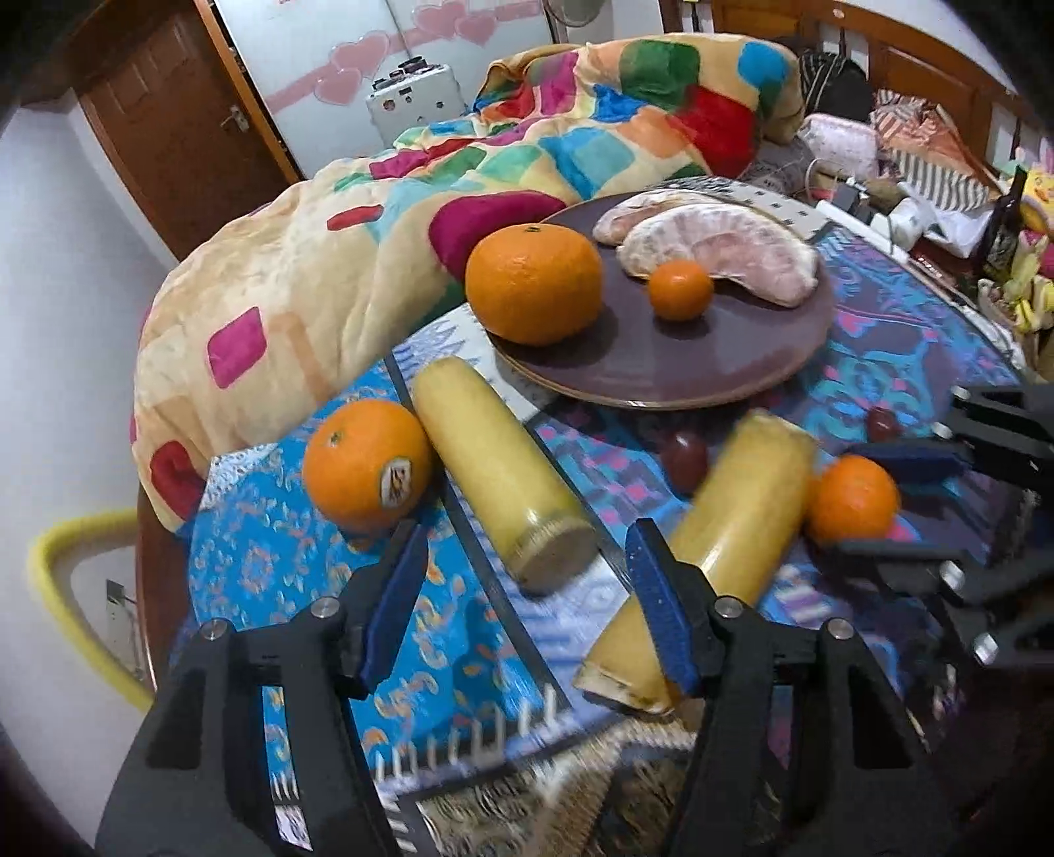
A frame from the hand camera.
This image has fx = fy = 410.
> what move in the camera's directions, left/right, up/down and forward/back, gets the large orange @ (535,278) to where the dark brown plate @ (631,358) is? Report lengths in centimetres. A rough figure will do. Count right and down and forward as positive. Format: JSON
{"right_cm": 5, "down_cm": 3, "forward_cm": 2}
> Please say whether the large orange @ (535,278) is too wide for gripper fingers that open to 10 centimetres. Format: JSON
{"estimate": false}
